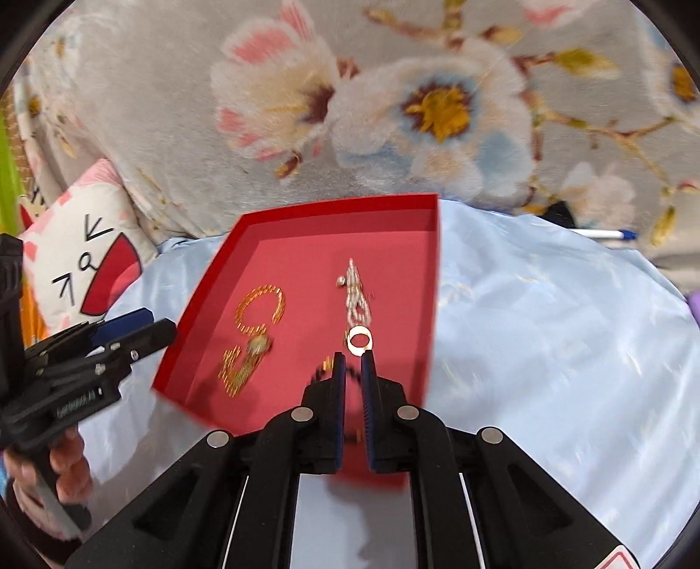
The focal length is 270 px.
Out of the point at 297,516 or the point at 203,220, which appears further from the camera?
the point at 203,220

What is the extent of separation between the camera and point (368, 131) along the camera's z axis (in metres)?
0.249

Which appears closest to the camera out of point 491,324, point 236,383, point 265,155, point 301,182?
point 491,324

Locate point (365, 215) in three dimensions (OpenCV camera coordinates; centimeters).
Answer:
(1.4, -8.3, 27.8)

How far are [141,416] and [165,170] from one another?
0.373 meters

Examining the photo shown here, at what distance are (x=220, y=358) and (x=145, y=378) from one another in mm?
136

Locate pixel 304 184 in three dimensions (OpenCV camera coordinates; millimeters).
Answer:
(-63, -146, 337)

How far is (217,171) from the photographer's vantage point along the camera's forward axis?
0.336 meters

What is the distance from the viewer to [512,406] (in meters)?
0.162

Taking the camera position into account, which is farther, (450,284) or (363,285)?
(363,285)

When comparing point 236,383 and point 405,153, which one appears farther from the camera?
point 405,153

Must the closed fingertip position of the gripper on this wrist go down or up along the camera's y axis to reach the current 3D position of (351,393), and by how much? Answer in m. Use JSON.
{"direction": "down", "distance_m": 0.041}

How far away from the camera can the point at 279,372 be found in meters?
0.230

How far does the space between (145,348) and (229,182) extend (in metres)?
0.306

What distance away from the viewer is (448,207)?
28.5 centimetres

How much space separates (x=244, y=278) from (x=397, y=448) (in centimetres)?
29.8

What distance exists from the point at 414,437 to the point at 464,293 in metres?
0.186

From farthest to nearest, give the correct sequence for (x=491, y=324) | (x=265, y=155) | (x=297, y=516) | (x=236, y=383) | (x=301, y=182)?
(x=301, y=182) → (x=265, y=155) → (x=236, y=383) → (x=491, y=324) → (x=297, y=516)

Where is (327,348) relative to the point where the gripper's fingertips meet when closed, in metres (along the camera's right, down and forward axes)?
(-0.022, 0.010, 0.102)

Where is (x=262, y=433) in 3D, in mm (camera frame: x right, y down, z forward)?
(-26, 40, 68)

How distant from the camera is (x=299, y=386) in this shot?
0.713 ft

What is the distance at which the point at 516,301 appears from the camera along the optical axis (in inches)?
8.01

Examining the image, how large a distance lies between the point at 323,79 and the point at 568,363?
0.335 meters

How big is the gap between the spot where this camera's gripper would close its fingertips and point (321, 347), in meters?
0.109

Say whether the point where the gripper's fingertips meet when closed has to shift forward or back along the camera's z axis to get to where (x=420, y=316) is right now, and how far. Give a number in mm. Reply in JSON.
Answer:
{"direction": "forward", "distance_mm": 93}

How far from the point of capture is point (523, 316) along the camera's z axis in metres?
0.195

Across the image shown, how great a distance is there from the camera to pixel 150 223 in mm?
495
